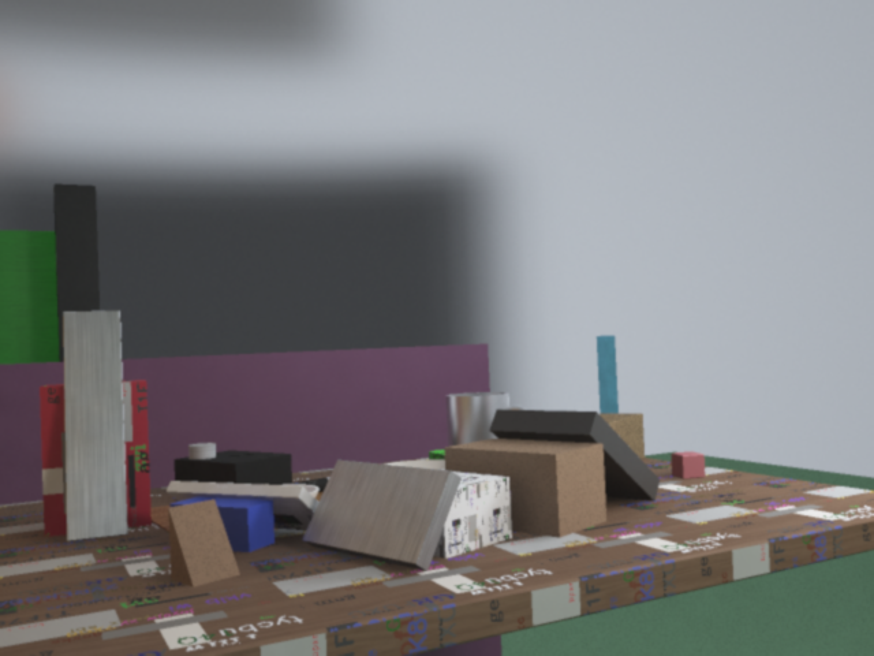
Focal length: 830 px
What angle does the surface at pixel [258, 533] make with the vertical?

0°

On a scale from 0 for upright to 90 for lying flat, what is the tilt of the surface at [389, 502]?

34°

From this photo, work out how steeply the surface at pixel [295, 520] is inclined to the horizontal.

37°

